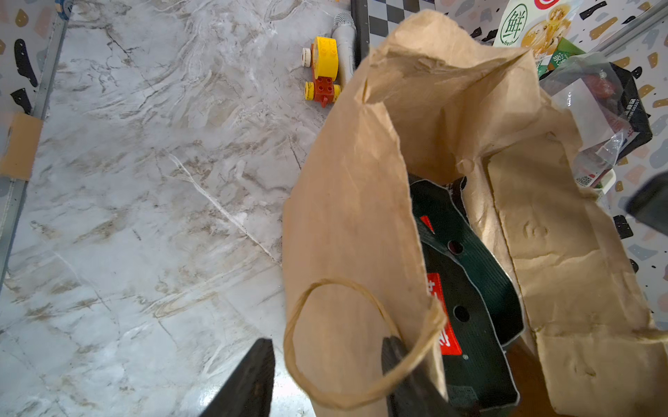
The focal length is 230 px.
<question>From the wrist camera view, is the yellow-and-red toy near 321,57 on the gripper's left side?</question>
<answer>Yes.</answer>
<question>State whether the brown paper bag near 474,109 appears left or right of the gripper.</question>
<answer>right</answer>
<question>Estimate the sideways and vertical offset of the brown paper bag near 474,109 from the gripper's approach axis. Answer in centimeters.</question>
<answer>right by 9.5 / up by 7.8</answer>
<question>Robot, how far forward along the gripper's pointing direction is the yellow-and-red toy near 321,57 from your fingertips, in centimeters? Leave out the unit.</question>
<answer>36.4</answer>
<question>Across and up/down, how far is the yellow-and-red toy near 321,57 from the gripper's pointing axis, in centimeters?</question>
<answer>left by 1.4 / up by 13.1</answer>
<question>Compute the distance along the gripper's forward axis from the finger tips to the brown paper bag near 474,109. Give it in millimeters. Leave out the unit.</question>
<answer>104</answer>
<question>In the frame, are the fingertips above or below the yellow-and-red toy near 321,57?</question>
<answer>Below.</answer>
